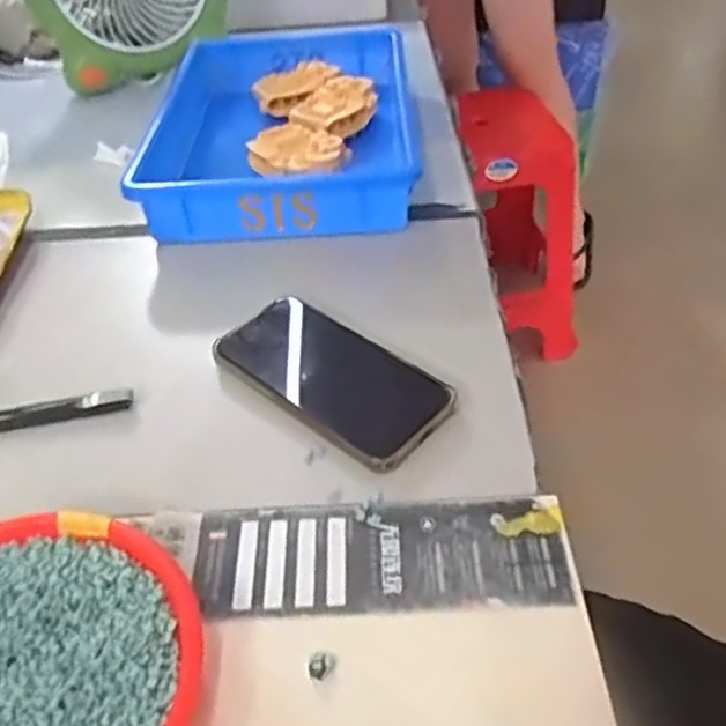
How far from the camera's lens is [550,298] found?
5.548 ft

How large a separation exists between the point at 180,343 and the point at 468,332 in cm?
21.0

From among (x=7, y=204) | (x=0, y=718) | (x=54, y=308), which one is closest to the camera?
(x=0, y=718)

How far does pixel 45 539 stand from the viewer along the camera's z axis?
41.3 centimetres

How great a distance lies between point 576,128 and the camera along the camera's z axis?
188.4 centimetres

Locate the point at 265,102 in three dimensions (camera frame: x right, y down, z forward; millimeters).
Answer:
(-108, -287, 831)

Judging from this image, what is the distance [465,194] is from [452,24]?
1.23 m

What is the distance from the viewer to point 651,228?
6.602 ft

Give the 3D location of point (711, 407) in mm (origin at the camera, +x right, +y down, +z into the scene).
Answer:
(876, 112, 1916)

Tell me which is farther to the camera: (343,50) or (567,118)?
(567,118)

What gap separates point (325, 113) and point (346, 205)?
0.20 metres

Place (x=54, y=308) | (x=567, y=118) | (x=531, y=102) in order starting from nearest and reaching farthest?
(x=54, y=308) → (x=531, y=102) → (x=567, y=118)

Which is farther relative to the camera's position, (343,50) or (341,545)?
(343,50)

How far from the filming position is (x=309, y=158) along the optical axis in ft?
2.27

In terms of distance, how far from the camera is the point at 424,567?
415 millimetres

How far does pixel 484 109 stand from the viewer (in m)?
1.63

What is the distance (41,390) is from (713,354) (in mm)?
1779

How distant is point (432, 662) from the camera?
374mm

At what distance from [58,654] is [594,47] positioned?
2.02 meters

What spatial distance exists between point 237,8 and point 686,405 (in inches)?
57.15

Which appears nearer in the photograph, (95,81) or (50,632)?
(50,632)

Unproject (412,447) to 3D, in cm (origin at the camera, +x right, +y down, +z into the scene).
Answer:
(3.0, 5.2, 47.0)

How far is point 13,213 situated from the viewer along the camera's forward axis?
2.195 feet
